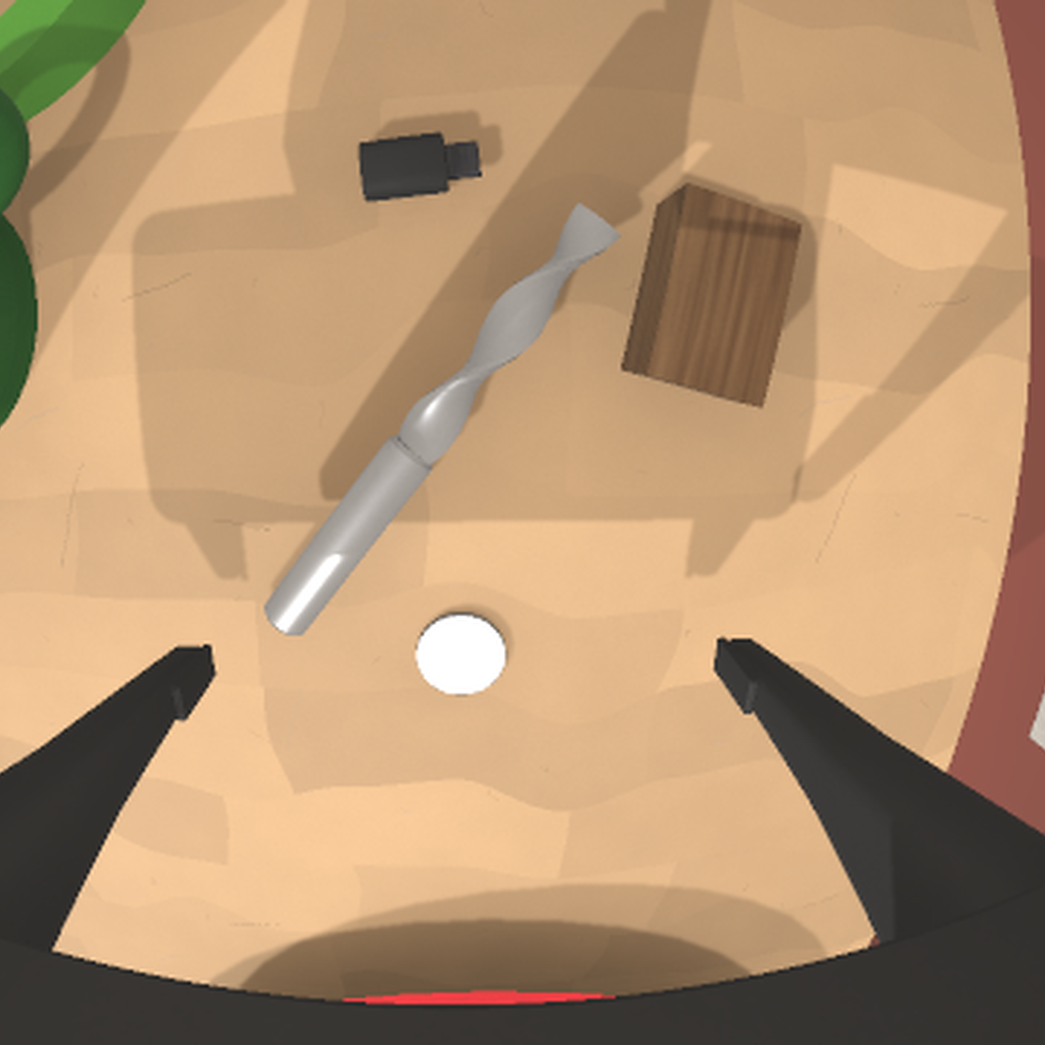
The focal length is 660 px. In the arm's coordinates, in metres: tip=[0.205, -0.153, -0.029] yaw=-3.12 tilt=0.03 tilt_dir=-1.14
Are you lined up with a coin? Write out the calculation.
Coin: pixel (460, 654)
Where the gripper would land: (465, 610)
Error right in the picture: about -0.001 m
Error up in the picture: about -0.010 m
Picture right, in the arm's axes = (cos(yaw), sin(yaw)) = (cos(-3.12), sin(-3.12)) = (-1.000, -0.022)
Picture up, in the arm's axes = (-sin(yaw), cos(yaw)) = (0.022, -1.000)
Move = error right * picture right + error up * picture up = -0.001 * (-1.000, -0.022) + (-0.010) * (0.022, -1.000) = (0.001, 0.010) m
Target = tip + move = (0.205, -0.153) + (0.001, 0.010) = (0.206, -0.143) m
Length of the move = sqrt(0.001^2 + 0.010^2) = 0.010 m
Lined up (within 0.02 m)? 0.010 < 0.02, so yes
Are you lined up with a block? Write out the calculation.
Block: pixel (712, 294)
Where the gripper would land: (465, 610)
Error right in the picture: about 0.048 m
Error up in the picture: about 0.071 m
Picture right, in the arm's axes = (cos(yaw), sin(yaw)) = (cos(-3.12), sin(-3.12)) = (-1.000, -0.022)
Picture up, in the arm's axes = (-sin(yaw), cos(yaw)) = (0.022, -1.000)
Move = error right * picture right + error up * picture up = 0.048 * (-1.000, -0.022) + 0.071 * (0.022, -1.000) = (-0.046, -0.072) m
Target = tip + move = (0.205, -0.153) + (-0.046, -0.072) = (0.159, -0.225) m
Length of the move = sqrt((-0.046)^2 + (-0.072)^2) = 0.085 m
Lined up (within 0.02 m)? 0.085 >= 0.02, so no
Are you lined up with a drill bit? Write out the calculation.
Drill bit: pixel (428, 431)
Where the gripper would land: (465, 610)
Error right in the picture: about -0.007 m
Error up in the picture: about 0.043 m
Picture right, in the arm's axes = (cos(yaw), sin(yaw)) = (cos(-3.12), sin(-3.12)) = (-1.000, -0.022)
Picture up, in the arm's axes = (-sin(yaw), cos(yaw)) = (0.022, -1.000)
Move = error right * picture right + error up * picture up = -0.007 * (-1.000, -0.022) + 0.043 * (0.022, -1.000) = (0.008, -0.043) m
Target = tip + move = (0.205, -0.153) + (0.008, -0.043) = (0.213, -0.196) m
Length of the move = sqrt(0.008^2 + (-0.043)^2) = 0.044 m
Lined up (within 0.02 m)? 0.044 >= 0.02, so no
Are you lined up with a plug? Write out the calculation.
Plug: pixel (413, 166)
Where the gripper would land: (465, 610)
Error right in the picture: about -0.009 m
Error up in the picture: about 0.099 m
Picture right, in the arm's axes = (cos(yaw), sin(yaw)) = (cos(-3.12), sin(-3.12)) = (-1.000, -0.022)
Picture up, in the arm's axes = (-sin(yaw), cos(yaw)) = (0.022, -1.000)
Move = error right * picture right + error up * picture up = -0.009 * (-1.000, -0.022) + 0.099 * (0.022, -1.000) = (0.011, -0.099) m
Target = tip + move = (0.205, -0.153) + (0.011, -0.099) = (0.216, -0.252) m
Length of the move = sqrt(0.011^2 + (-0.099)^2) = 0.100 m
Lined up (within 0.02 m)? 0.100 >= 0.02, so no
